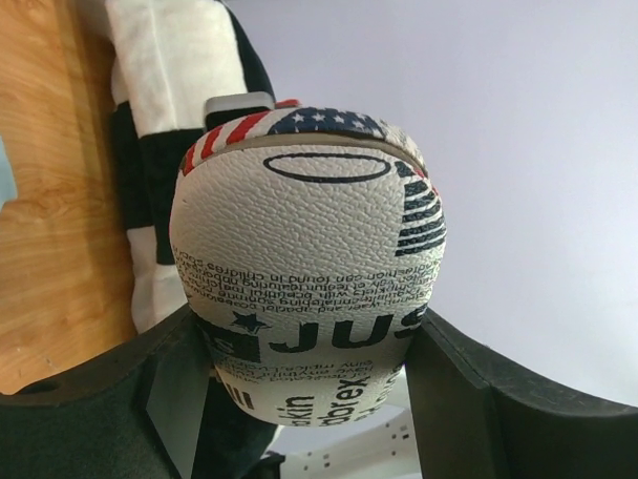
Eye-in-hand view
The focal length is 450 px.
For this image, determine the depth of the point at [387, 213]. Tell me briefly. Approximately 4 inches.
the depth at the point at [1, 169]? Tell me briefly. About 12 inches.
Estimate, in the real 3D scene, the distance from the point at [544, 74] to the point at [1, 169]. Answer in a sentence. The distance is about 34 inches.
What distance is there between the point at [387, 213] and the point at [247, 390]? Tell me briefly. About 3 inches.
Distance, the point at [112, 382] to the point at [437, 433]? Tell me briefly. About 3 inches, straight-line.
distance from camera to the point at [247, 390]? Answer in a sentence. It's about 5 inches away.
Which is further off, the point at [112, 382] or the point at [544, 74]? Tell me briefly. The point at [544, 74], by depth.
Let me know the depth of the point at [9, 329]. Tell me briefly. About 13 inches from the camera.
